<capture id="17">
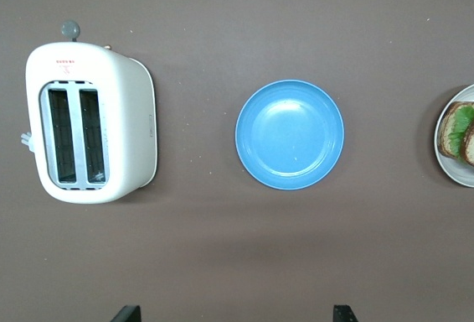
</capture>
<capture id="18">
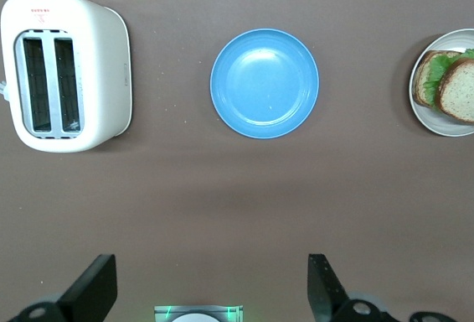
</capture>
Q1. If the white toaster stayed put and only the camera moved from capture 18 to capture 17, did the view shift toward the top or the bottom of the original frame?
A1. the top

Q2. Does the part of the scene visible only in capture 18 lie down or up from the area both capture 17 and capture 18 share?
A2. down

